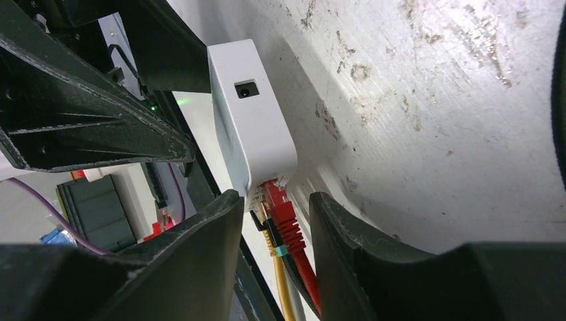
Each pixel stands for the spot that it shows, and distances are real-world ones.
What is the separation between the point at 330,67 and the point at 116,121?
0.104m

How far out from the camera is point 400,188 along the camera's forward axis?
12.2 cm

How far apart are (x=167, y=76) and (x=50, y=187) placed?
253.9 cm

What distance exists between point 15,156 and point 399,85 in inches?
6.95

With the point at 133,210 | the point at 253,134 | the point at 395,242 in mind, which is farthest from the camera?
the point at 133,210

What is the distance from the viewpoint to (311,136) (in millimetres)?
162

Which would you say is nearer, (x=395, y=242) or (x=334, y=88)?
(x=395, y=242)

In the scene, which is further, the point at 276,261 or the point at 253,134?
the point at 276,261

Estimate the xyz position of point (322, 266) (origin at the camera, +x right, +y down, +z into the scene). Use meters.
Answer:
(0.015, 0.037, 0.101)

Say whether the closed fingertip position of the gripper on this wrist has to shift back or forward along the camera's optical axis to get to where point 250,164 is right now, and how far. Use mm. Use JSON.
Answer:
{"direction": "back", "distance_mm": 27}

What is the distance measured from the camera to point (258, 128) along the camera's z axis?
126mm

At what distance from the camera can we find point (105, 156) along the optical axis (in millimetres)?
149

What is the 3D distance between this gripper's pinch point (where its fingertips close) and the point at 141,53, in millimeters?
139

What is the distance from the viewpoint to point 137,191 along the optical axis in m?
2.293

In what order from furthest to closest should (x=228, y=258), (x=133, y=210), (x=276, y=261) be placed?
(x=133, y=210) → (x=276, y=261) → (x=228, y=258)

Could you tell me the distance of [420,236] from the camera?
0.122 m

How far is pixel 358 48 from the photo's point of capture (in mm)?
116

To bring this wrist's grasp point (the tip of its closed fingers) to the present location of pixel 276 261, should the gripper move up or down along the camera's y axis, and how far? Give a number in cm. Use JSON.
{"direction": "down", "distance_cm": 4.0}

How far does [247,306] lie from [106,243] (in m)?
2.038

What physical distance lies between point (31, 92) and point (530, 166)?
0.650ft

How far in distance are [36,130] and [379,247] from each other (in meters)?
0.157

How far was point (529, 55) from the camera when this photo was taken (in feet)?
0.240

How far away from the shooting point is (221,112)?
0.487 feet

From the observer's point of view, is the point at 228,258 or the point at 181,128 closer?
the point at 228,258

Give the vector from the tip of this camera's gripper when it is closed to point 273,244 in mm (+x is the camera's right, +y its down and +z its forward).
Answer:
(-1, 27, 7)

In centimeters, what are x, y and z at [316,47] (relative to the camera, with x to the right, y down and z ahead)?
(1.7, -5.3, 13.6)

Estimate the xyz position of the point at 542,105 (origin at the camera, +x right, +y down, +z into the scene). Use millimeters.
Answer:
(68, -14, 74)
